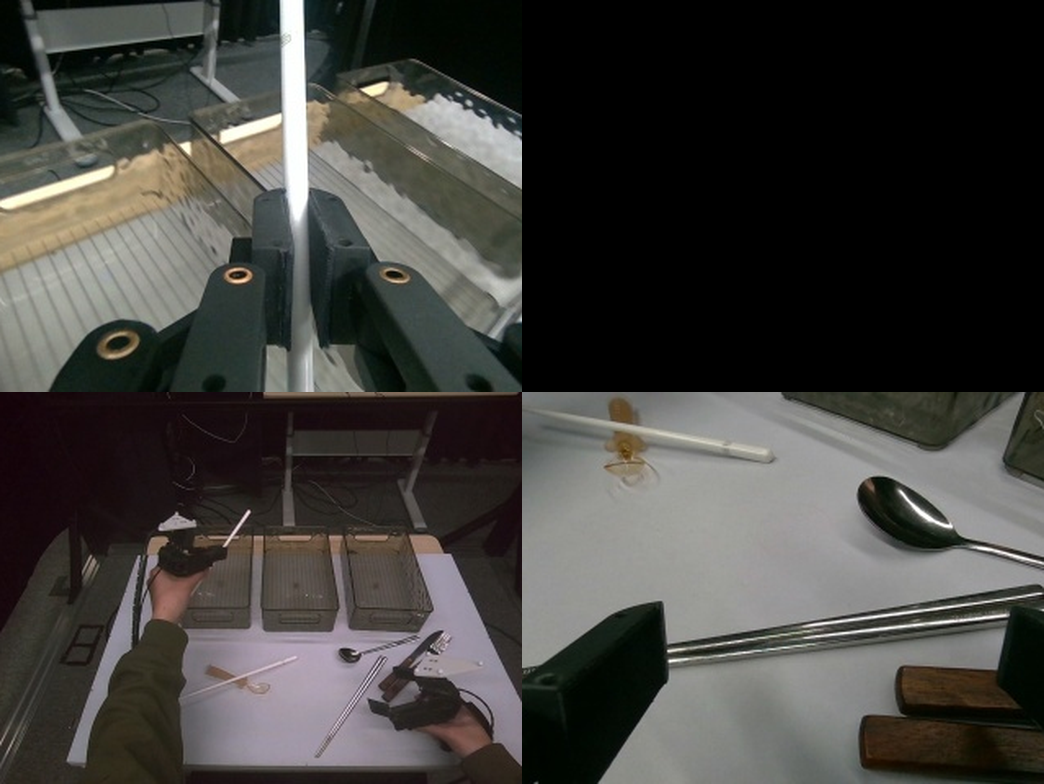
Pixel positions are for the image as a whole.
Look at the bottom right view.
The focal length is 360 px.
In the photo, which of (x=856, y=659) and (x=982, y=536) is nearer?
(x=856, y=659)

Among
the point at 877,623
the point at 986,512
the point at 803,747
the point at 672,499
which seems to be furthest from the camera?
the point at 672,499

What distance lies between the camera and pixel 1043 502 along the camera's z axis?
0.17m

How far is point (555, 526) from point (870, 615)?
20.9 centimetres

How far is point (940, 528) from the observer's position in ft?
0.52

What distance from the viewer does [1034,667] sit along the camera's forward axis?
74 mm

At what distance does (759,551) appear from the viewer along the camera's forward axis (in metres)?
0.18

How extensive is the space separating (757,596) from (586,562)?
0.11 metres

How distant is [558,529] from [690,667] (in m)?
0.15

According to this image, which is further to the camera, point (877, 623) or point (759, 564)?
point (759, 564)

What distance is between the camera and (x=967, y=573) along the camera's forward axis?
0.484ft

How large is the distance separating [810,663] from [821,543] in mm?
65

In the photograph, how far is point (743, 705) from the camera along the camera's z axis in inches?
5.18

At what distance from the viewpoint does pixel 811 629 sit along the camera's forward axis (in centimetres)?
14.4

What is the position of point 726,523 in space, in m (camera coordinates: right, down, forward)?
(-0.031, -0.036, 0.200)

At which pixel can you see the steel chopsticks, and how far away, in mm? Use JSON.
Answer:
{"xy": [858, 626], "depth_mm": 140}

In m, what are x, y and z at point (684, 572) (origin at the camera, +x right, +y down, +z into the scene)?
(-0.050, -0.008, 0.182)

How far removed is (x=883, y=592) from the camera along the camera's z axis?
0.15m
